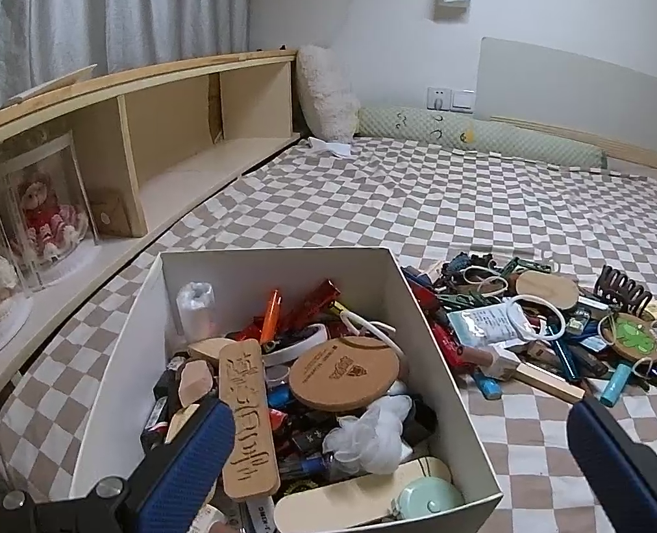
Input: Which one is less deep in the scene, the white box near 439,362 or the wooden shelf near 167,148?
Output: the white box
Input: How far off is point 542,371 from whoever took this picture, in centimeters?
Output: 40.8 cm
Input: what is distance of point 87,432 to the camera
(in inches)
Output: 8.4 in
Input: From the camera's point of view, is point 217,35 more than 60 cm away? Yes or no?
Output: yes
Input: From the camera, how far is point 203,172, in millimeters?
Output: 944 mm
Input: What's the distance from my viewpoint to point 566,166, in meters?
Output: 1.140 m
